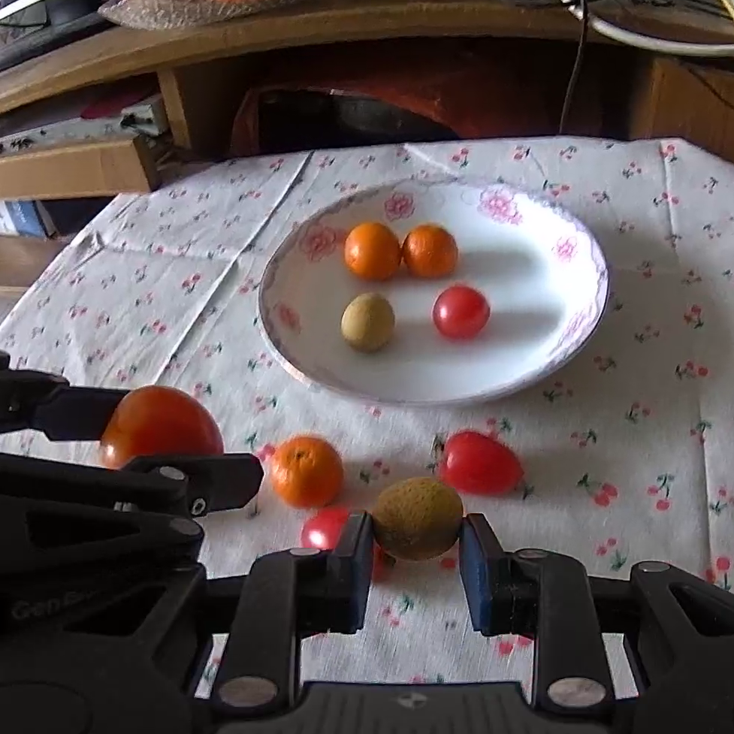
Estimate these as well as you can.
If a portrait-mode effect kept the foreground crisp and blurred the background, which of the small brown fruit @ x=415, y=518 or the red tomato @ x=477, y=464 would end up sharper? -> the small brown fruit
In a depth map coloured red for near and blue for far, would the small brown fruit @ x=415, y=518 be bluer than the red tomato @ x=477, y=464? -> no
